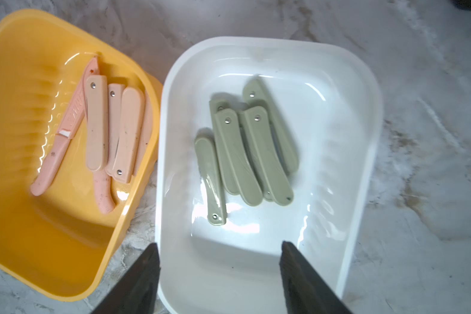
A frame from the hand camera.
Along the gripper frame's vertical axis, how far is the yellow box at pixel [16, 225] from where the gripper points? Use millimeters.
down: 106 mm
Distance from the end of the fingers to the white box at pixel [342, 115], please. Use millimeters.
171 mm
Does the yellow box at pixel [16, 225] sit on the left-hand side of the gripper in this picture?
yes
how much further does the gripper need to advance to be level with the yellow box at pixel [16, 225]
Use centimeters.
10.9 cm
